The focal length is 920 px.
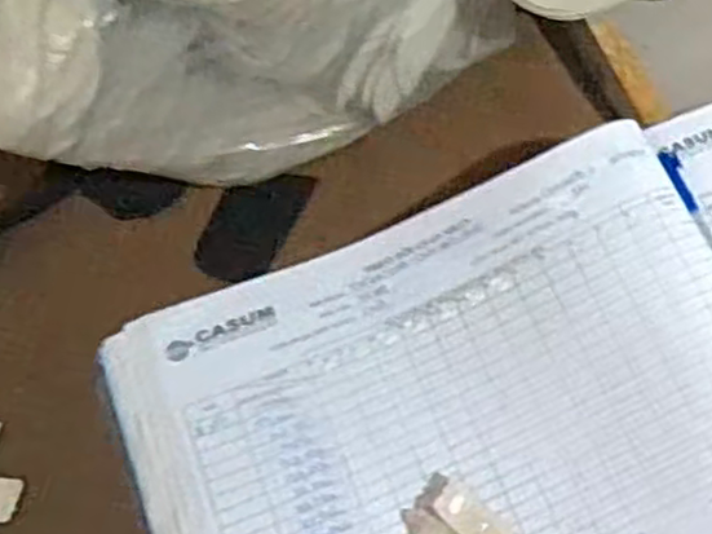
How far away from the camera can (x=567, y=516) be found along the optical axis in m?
0.39

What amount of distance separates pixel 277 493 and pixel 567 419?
5.14 inches

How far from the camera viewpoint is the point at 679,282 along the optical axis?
15.91 inches

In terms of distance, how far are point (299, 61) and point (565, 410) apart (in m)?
0.19

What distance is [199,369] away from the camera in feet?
1.44

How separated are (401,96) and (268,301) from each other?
0.12 meters

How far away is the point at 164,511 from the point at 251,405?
5.6cm

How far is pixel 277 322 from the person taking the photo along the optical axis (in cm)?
44.3

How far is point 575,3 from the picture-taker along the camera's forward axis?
0.41m

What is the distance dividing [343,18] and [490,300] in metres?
0.14

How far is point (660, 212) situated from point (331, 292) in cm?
16.0

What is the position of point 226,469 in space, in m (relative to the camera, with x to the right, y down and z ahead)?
(-0.054, 0.088, 0.418)

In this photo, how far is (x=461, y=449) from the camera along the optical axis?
1.351 ft

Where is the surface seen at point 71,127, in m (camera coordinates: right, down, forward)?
(-0.110, -0.056, 0.386)

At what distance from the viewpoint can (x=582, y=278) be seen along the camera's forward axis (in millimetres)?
417

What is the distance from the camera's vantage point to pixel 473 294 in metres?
0.43

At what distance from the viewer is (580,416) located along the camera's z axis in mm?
403

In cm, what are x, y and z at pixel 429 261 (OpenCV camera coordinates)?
(3.6, -0.2, 44.3)
